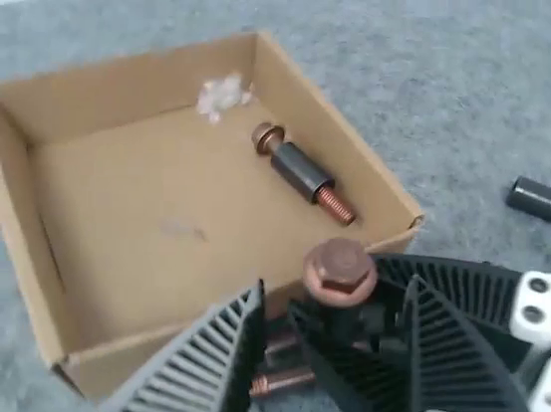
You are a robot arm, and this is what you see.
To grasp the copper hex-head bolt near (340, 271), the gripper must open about 2 centimeters.
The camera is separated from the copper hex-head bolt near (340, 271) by 12 centimeters.
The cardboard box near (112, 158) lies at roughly 25 centimeters from the camera.
